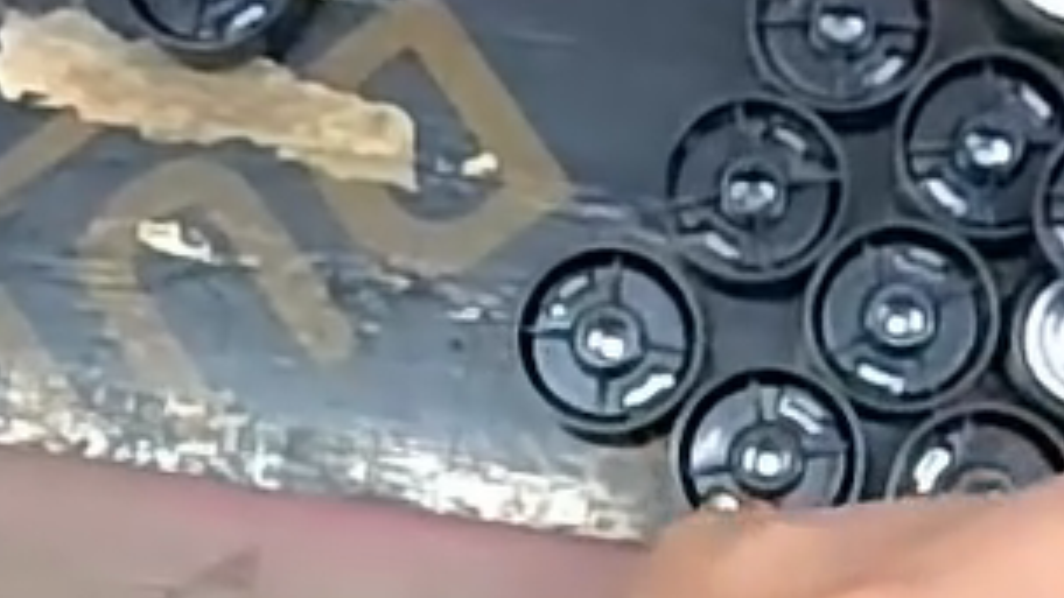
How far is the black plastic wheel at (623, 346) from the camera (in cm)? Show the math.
Edge pixels: (613, 245), (613, 446)
Real size ~ 2.6 cm
Apparent size = 446 - 245 = 201 px
Focal length ~ 1990 px
Distance = focal length * real size / apparent size = 1990 * 2.6 / 201 = 25.7 cm
